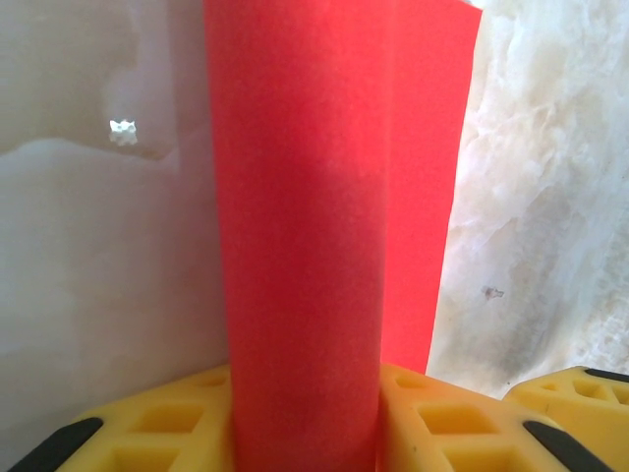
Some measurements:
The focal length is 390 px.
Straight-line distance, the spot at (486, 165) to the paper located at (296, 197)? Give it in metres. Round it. roughly 0.10 metres
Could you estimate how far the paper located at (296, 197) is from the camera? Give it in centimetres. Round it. roughly 5 centimetres
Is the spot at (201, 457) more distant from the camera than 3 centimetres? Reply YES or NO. YES
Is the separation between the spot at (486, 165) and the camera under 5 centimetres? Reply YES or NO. NO
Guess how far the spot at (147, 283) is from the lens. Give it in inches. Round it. roughly 3 inches
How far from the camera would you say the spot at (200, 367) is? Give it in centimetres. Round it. roughly 8 centimetres
